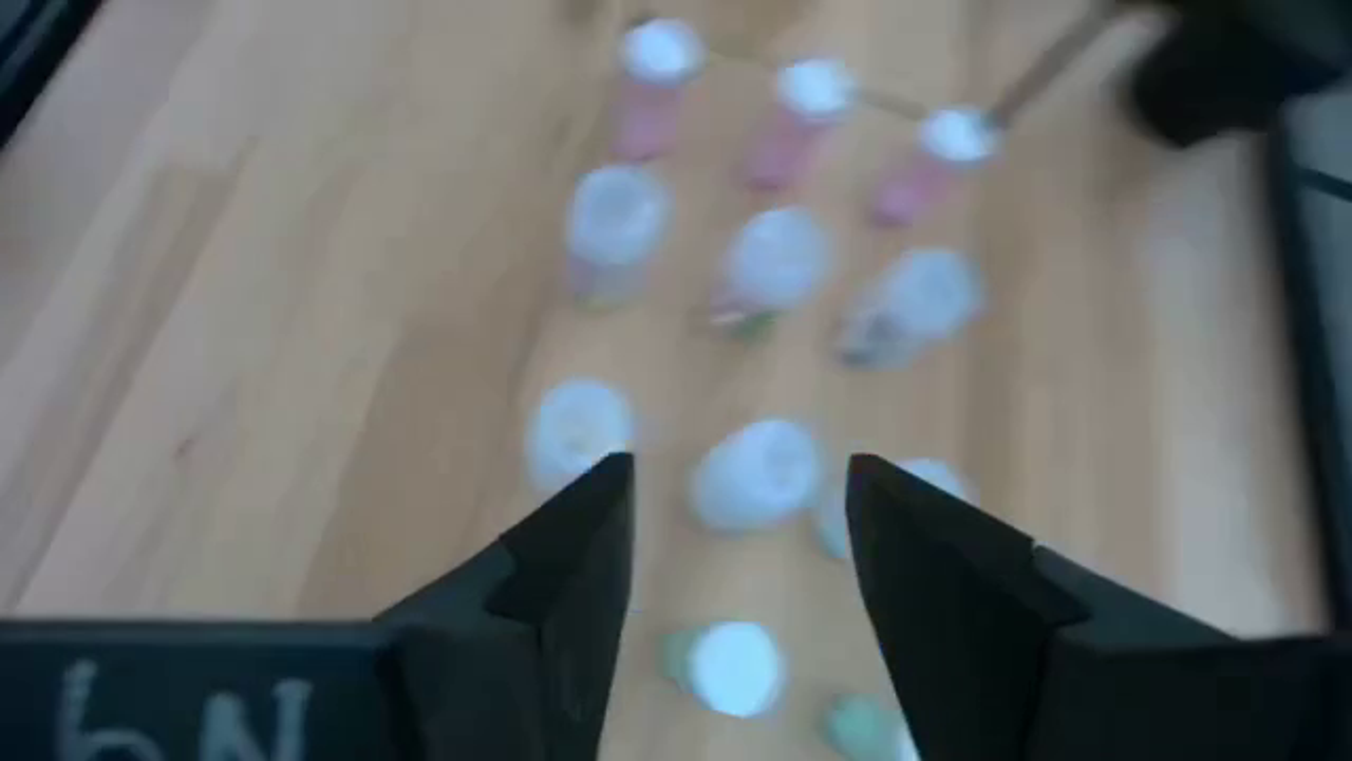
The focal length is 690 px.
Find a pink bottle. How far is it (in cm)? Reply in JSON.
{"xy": [814, 91], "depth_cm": 28.3}
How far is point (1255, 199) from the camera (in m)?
0.487
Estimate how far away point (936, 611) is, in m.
0.079
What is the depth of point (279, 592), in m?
0.273
